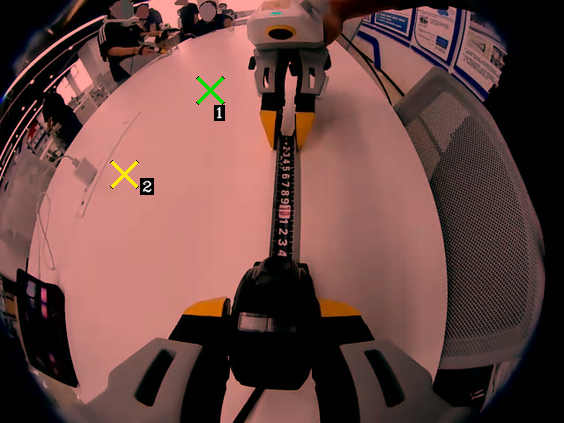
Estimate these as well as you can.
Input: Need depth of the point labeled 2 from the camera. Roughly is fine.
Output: About 241 millimetres.
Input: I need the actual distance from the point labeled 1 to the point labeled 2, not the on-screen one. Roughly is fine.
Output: About 248 millimetres.
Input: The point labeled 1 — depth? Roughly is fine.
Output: About 324 millimetres.
